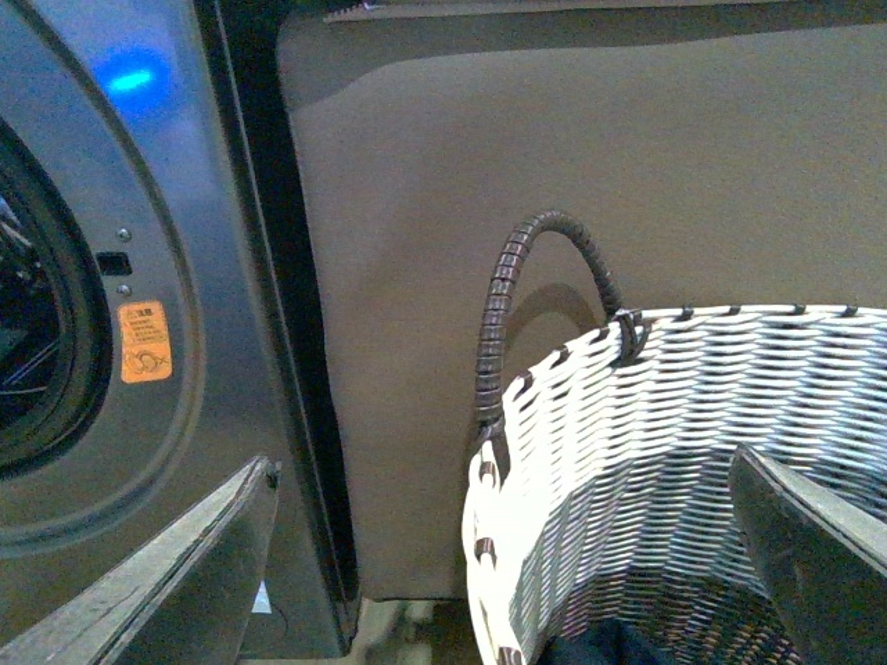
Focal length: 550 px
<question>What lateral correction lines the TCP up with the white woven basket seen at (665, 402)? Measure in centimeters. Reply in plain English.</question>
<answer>The left/right displacement of the white woven basket seen at (665, 402) relative to the tool tip is 14.5 centimeters right.</answer>
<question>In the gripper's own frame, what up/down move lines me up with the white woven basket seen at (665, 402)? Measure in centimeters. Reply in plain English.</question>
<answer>The up/down move of the end effector in its own frame that lines it up with the white woven basket seen at (665, 402) is 16.0 centimeters down.</answer>
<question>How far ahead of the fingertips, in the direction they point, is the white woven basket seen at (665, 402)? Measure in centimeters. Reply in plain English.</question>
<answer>Along where the gripper points, the separation between its tips and the white woven basket seen at (665, 402) is 23.4 centimeters.</answer>
